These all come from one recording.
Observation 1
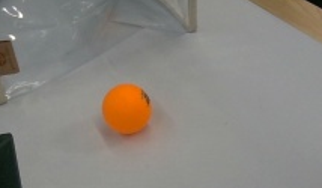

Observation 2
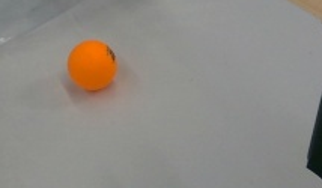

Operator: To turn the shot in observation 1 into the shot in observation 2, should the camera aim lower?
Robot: Yes.
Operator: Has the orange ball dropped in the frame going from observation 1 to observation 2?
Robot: No.
